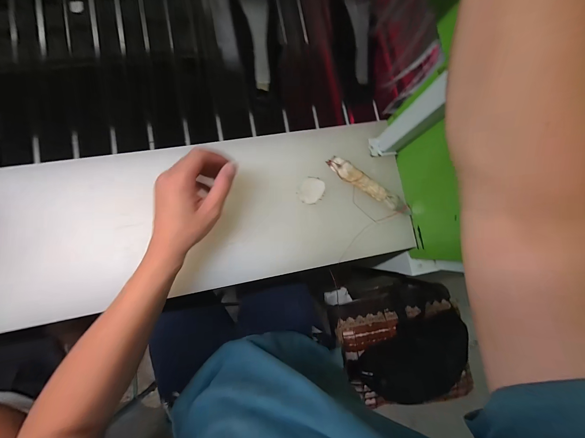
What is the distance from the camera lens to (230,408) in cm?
35.1

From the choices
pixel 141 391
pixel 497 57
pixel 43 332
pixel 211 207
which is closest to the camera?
pixel 497 57

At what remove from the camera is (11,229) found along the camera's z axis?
371 mm

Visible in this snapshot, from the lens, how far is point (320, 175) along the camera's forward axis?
0.438 m

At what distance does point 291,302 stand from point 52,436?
37.8cm

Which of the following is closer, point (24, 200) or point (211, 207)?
point (211, 207)

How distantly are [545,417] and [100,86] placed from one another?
27.29 inches

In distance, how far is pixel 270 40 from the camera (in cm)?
46.6

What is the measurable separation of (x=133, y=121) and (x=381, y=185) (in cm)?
46.8

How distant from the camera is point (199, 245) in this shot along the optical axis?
1.303ft

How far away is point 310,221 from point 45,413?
39.2 centimetres

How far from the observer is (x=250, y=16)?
45.2 centimetres

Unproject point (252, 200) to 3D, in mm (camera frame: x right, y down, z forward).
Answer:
(-68, -31, 430)

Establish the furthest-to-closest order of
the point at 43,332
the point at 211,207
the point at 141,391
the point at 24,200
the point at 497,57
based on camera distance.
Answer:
the point at 141,391 → the point at 43,332 → the point at 24,200 → the point at 211,207 → the point at 497,57

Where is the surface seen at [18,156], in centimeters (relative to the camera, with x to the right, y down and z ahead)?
(-47.7, -10.9, 44.2)

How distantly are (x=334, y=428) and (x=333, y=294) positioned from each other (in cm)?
64.9

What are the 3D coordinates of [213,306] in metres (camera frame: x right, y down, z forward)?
(-0.209, 0.232, 0.671)

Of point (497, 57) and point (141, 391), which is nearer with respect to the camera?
point (497, 57)

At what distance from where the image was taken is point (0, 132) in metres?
0.439

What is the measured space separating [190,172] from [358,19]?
443 mm

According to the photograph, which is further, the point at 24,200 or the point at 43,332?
the point at 43,332

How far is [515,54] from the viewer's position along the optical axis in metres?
0.162

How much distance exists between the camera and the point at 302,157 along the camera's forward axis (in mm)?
440
